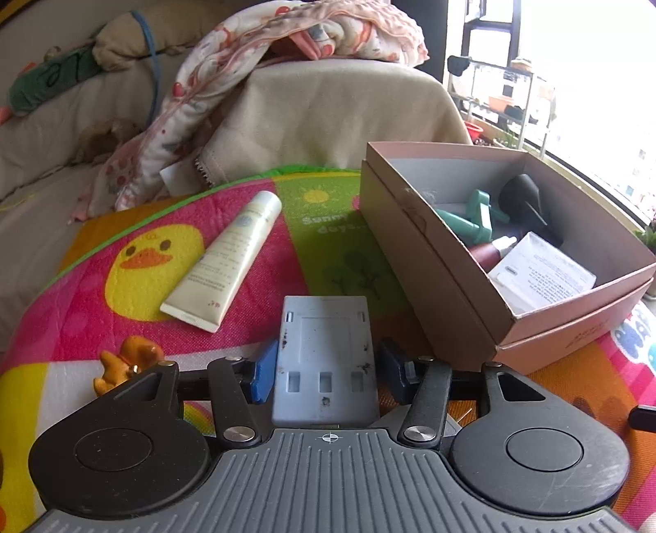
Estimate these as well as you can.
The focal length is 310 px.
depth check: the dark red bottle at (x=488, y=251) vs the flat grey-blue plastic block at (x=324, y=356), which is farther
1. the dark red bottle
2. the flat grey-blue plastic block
1
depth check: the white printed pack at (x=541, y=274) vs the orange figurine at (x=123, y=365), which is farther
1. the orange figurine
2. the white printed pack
2
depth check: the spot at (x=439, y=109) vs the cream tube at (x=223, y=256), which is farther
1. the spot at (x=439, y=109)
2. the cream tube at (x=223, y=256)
1
